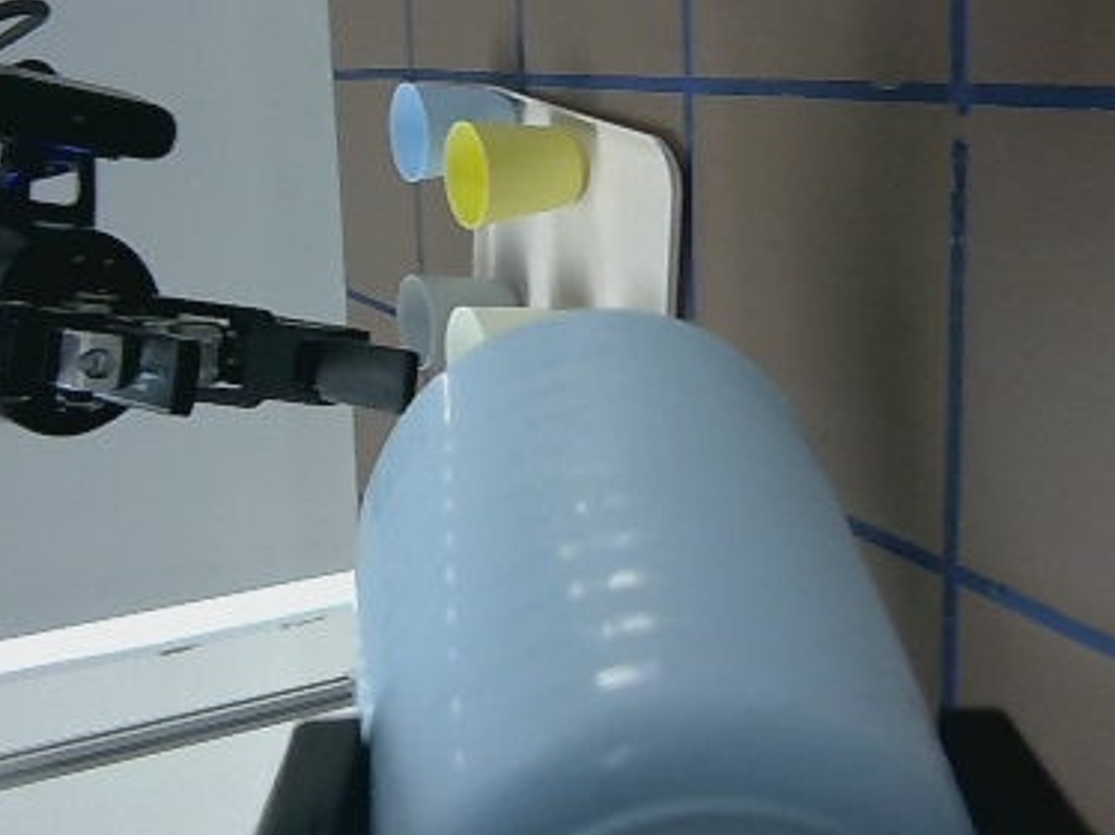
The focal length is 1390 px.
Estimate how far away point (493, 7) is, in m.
1.120
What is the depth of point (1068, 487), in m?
0.623
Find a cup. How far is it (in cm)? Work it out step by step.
Position in the image: (505, 171)
Edges: (445, 175), (585, 175)
Apparent span = 585 - 445 = 140 px
Real span ~ 10.2 cm
Depth = focal length * real span / apparent span = 1390 * 10.2 / 140 = 101.3 cm
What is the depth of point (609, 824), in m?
0.115
